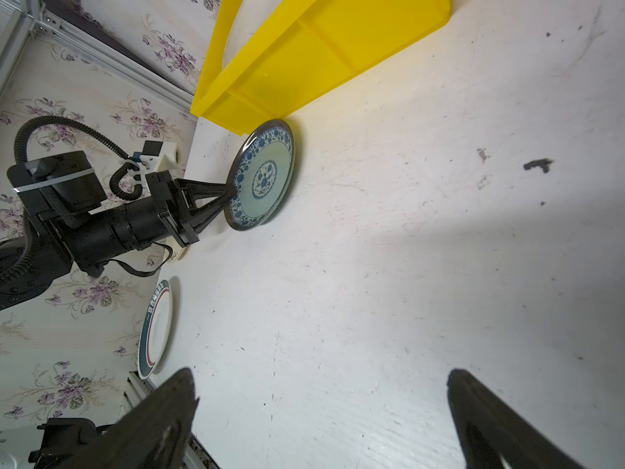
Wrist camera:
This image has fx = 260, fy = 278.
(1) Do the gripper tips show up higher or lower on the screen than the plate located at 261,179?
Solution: lower
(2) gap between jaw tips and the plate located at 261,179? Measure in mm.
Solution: 314
